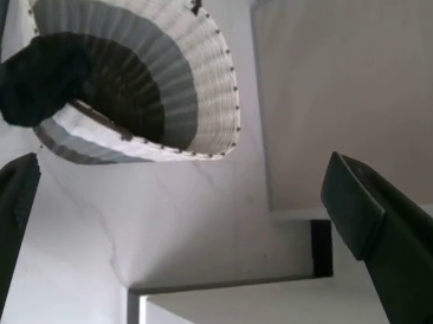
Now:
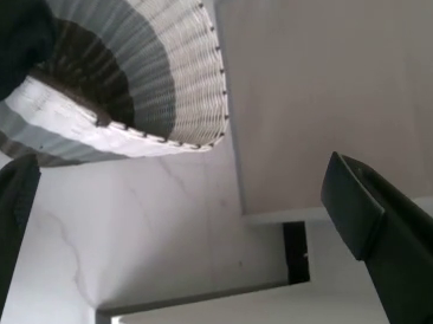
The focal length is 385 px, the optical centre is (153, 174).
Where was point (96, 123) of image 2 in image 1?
[121, 138]
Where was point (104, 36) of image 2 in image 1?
[139, 52]
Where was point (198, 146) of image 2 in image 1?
[210, 155]
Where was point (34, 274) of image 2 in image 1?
[77, 255]
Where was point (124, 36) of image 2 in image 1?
[156, 53]
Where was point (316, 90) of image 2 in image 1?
[342, 95]
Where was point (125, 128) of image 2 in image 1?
[145, 141]
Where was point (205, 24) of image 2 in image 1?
[221, 47]
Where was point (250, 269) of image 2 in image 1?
[275, 261]
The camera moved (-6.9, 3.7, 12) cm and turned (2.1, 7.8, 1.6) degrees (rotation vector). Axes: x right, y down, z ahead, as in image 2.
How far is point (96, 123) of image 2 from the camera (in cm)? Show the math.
Same point in image 1: (121, 138)
Lens distortion: small
Without the rotation = (121, 138) rotated by (-2.1, -7.8, -1.6) degrees = (67, 153)
Shift in y = 153 − 123 = 30 px
Pixels from centre = 153 − 174 = -21 px
Depth = (focal length × move down − pixels from centre × move ahead) ÷ shift = (385 × 3.7 − (-21) × 12) ÷ 30 = (1424.5 − (-252)) ÷ 30 = 1676.5 ÷ 30 = 55.9 cm
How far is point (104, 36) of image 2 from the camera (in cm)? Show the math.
Same point in image 1: (139, 52)
Lens distortion: small
Without the rotation = (139, 52) rotated by (-2.1, -7.8, -1.6) degrees = (83, 67)
Shift in y = 67 − 36 = 31 px
Pixels from centre = 67 − 174 = -107 px
Depth = (focal length × move down − pixels from centre × move ahead) ÷ shift = (385 × 3.7 − (-107) × 12) ÷ 31 = (1424.5 − (-1284)) ÷ 31 = 2708.5 ÷ 31 = 87.4 cm
